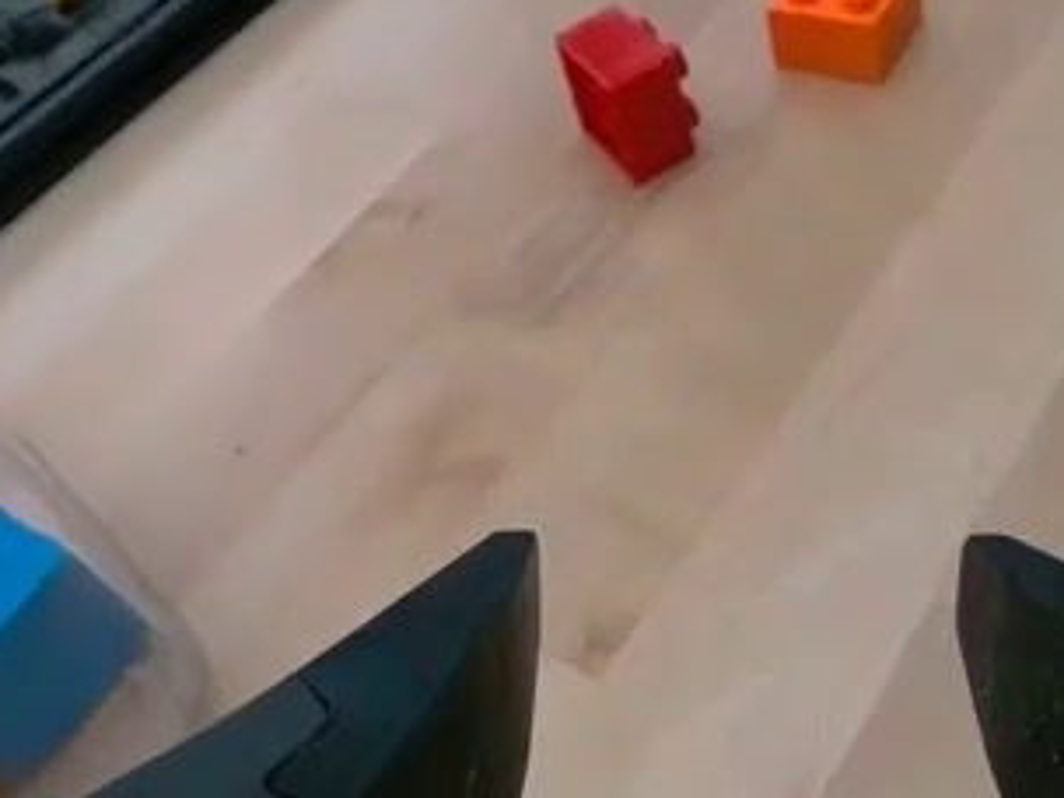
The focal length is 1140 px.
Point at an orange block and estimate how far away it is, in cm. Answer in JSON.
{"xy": [848, 5], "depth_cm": 29.3}
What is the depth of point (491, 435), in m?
0.26
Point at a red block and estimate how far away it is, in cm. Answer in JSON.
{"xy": [631, 92], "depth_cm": 28.1}
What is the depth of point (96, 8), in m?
2.33
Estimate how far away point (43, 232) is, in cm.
34.7
